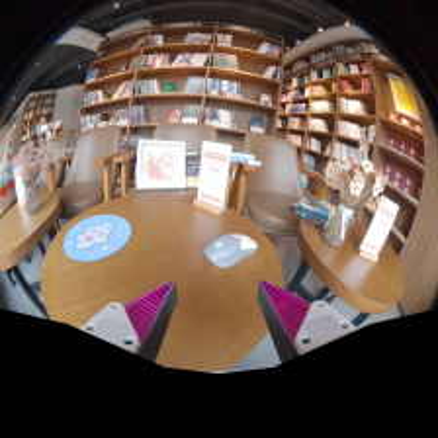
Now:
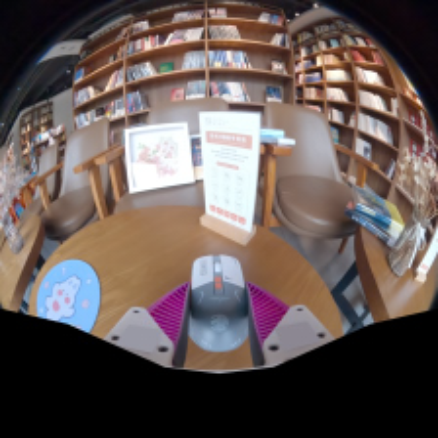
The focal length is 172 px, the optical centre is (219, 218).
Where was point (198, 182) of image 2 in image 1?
[187, 189]
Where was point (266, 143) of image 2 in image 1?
[240, 164]
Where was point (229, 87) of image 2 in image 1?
[220, 114]
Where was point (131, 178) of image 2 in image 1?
[139, 178]
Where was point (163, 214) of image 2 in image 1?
[169, 197]
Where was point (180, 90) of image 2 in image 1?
[178, 111]
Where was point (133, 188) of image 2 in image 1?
[140, 185]
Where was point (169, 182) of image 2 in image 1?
[166, 185]
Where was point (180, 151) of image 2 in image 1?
[177, 163]
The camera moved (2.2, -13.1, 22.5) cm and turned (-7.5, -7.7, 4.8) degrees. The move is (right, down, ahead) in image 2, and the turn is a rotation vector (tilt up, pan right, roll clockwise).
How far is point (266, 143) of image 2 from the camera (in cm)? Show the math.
In image 1: (240, 164)
Lens distortion: too large to triangulate
Depth by eye ≈ 52.1 cm
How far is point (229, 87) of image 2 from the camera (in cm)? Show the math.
In image 1: (220, 114)
Lens distortion: too large to triangulate
Depth by eye ≈ 127.1 cm
